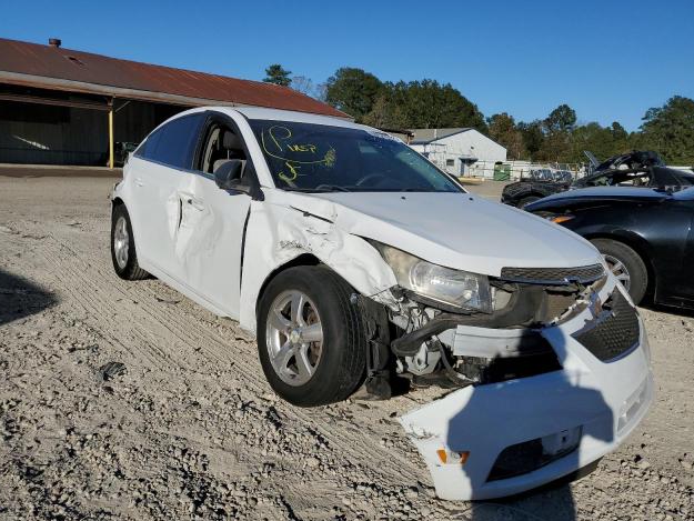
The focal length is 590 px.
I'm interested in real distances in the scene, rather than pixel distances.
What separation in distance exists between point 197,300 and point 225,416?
126cm

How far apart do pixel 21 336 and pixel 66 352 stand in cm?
49

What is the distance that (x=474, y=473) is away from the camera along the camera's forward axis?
235cm

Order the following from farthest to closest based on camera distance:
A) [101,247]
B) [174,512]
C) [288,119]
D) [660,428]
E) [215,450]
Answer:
[101,247]
[288,119]
[660,428]
[215,450]
[174,512]

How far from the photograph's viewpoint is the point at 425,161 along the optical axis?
15.6 feet

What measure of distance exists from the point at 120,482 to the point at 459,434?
4.77 feet

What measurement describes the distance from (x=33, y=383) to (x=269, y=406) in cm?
138

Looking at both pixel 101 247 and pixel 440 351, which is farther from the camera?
pixel 101 247

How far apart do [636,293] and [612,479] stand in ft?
9.76

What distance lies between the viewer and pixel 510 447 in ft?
7.68

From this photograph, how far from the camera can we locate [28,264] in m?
6.12

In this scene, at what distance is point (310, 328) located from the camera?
3.06 meters

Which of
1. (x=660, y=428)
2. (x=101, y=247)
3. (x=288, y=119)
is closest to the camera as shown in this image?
(x=660, y=428)

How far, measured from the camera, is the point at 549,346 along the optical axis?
101 inches

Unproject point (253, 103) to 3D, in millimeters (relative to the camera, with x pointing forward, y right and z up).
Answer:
(30550, -4873, 8178)

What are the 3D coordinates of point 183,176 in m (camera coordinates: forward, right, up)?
(4.43, -1.24, 0.64)

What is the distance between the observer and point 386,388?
2835 millimetres

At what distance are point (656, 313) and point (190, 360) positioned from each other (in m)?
4.53

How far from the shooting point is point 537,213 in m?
6.18

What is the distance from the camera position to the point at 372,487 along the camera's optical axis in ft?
8.61

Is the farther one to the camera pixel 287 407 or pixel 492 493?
pixel 287 407

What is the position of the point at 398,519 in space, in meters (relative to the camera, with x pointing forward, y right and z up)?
(2.41, 0.21, -1.06)

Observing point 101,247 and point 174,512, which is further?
point 101,247
